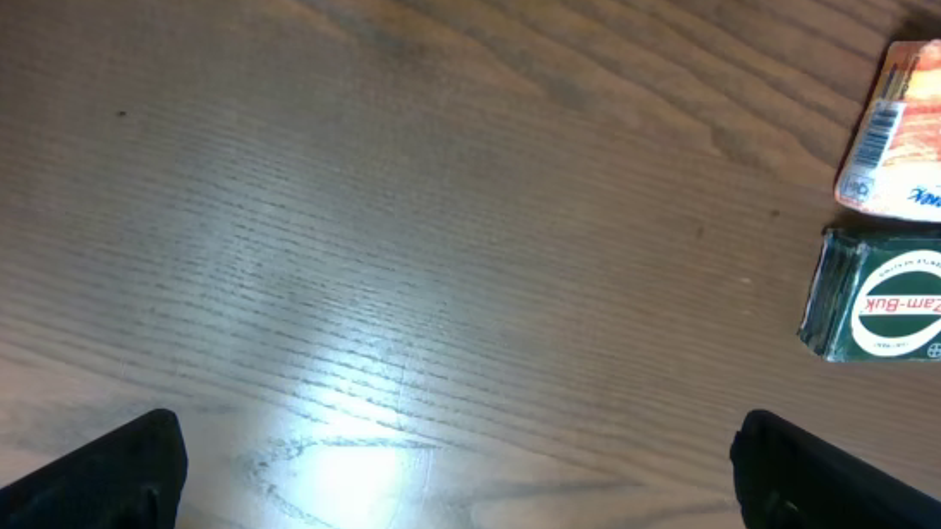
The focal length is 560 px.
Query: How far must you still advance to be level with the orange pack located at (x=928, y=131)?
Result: around 16.2 cm
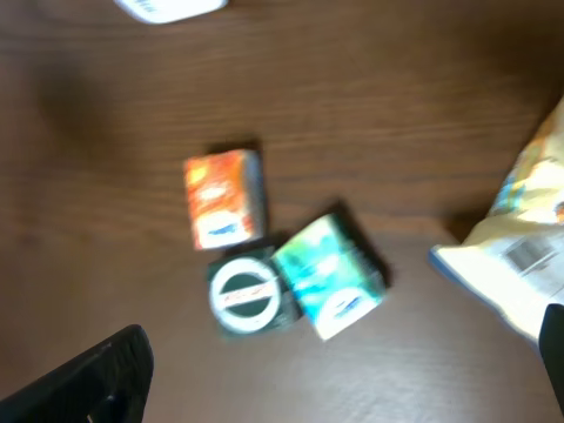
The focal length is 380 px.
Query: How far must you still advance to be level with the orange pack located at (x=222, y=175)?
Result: around 20.8 cm
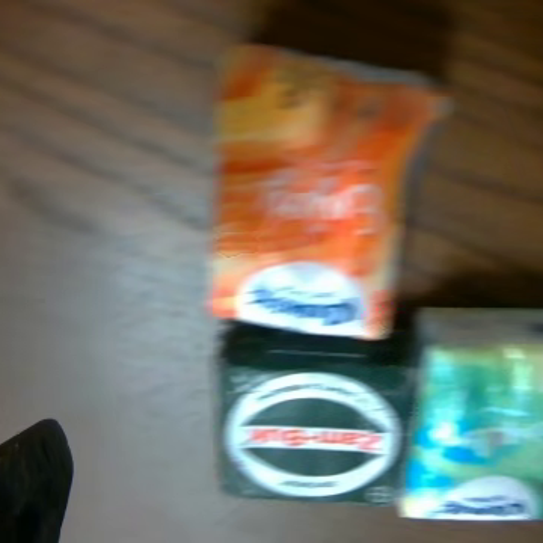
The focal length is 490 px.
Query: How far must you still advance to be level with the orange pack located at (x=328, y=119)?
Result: around 4.6 cm
